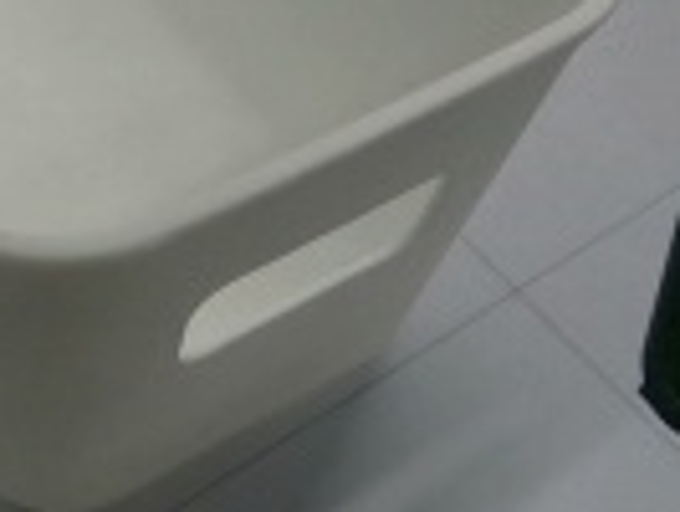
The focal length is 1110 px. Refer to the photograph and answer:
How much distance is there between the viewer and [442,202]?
160mm

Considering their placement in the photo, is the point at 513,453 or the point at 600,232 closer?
the point at 513,453

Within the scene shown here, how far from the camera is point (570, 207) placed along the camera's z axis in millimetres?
247

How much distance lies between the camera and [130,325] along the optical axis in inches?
4.97

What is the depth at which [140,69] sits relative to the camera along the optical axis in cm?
24.4

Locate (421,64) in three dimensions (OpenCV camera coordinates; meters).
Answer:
(0.012, -0.031, 0.188)

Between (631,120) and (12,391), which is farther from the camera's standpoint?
(631,120)

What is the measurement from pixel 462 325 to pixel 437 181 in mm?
78

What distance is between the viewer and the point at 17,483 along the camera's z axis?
0.553 feet

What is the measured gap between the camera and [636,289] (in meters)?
0.238

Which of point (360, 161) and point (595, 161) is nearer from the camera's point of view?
point (360, 161)

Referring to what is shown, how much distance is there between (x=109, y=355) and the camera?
131 millimetres

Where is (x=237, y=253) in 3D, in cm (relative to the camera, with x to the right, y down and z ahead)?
(-1.2, 0.0, 12.6)

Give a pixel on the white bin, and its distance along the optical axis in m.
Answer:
(89,28), 0.248 m

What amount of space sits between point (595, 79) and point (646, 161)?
2.4cm

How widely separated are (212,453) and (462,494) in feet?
0.145

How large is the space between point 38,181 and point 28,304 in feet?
0.380

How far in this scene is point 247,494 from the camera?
199mm
